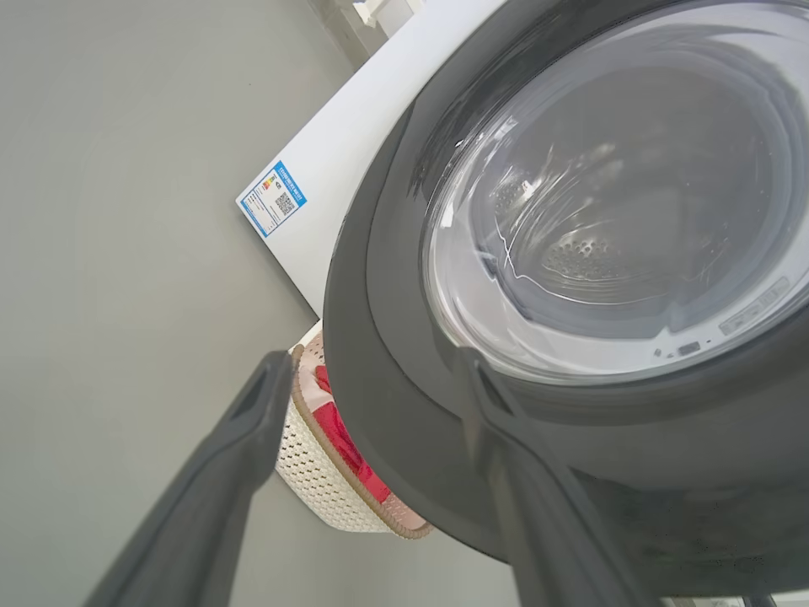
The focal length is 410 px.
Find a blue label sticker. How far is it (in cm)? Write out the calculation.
Position in the image: (273, 201)
Endpoints: (258, 182), (288, 217)
Size in the image = √((288 - 258)² + (217 - 182)²) = 46 px
Real size ≈ 7.2 cm
Depth = focal length · real size / size in the image = 410 · 7.2 / 46 = 64.2 cm
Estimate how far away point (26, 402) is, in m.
0.405
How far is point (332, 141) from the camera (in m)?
0.544
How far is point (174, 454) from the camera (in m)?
0.482
